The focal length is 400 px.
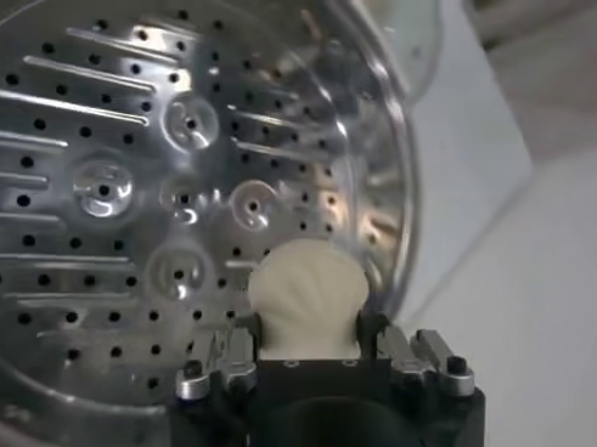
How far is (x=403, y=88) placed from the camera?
27.1 cm

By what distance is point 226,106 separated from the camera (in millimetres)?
290

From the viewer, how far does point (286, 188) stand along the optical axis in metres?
0.31

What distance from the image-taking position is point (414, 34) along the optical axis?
56.7 cm

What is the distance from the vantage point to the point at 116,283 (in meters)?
0.25

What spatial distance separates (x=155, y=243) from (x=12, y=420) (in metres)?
0.12

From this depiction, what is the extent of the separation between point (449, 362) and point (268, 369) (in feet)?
0.23

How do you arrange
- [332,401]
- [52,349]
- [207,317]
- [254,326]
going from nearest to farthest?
[332,401] < [254,326] < [52,349] < [207,317]

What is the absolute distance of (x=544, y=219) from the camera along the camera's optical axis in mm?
596

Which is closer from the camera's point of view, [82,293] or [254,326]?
[254,326]

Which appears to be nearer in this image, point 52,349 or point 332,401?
point 332,401

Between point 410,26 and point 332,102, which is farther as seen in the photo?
point 410,26

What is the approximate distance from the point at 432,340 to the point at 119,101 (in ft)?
0.76

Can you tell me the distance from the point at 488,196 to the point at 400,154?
42.0 cm

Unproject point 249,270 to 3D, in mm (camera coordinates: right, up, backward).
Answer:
(-36, -35, -296)

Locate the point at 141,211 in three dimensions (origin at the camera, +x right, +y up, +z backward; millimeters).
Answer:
(-103, 8, -261)

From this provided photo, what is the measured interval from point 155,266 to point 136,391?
84 millimetres

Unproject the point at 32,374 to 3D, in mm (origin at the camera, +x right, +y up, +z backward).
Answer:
(-159, -90, -232)

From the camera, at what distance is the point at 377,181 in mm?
310

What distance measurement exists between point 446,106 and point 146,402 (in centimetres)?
54.7

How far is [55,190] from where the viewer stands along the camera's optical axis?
23.7cm

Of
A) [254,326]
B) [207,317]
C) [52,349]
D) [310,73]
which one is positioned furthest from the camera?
[310,73]

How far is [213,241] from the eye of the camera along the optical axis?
0.932ft
